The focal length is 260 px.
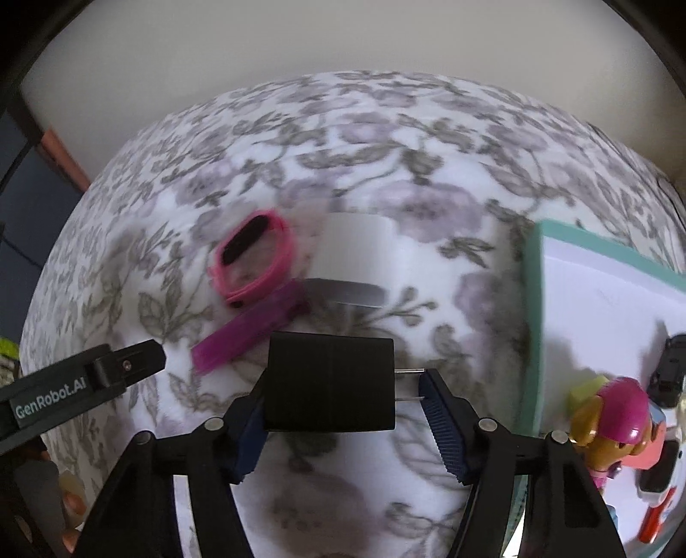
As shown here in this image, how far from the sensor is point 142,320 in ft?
0.54

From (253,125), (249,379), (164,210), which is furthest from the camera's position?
(253,125)

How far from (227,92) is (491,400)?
23.84 inches

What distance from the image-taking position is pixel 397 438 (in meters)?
0.11

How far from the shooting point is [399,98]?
0.23 meters

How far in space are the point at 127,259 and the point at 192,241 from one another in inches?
3.92

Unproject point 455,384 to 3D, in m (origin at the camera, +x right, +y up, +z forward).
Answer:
(0.053, -0.040, 0.119)

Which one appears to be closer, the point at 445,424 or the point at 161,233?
the point at 445,424

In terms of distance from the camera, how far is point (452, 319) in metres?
0.13

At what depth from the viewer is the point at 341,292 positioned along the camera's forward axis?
0.436 feet

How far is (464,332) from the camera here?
0.420ft

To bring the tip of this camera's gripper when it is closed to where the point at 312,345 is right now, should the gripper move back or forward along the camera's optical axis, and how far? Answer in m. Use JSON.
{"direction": "back", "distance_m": 0.027}

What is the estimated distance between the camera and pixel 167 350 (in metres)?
0.15

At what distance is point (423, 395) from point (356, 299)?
2.32 inches

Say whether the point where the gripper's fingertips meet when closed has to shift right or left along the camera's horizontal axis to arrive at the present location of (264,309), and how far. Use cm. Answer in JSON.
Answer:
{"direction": "left", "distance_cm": 4.5}

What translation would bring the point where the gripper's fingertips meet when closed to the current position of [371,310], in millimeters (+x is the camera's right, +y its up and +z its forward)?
(12, 33, 12)

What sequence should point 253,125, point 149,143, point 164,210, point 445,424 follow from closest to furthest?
point 445,424
point 164,210
point 253,125
point 149,143

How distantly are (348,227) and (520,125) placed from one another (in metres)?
0.25

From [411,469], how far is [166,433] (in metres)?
0.15

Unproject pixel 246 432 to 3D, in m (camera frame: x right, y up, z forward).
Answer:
(-0.032, -0.041, 0.073)

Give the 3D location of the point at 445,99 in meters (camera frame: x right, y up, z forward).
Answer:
(0.112, 0.234, 0.221)

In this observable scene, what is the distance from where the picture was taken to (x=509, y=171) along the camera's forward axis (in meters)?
0.16

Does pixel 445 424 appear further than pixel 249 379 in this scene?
No

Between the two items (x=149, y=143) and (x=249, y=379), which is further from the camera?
(x=149, y=143)

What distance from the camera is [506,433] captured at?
0.218 ft

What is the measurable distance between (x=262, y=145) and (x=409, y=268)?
7.79 inches

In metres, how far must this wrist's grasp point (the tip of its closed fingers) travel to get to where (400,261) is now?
0.07
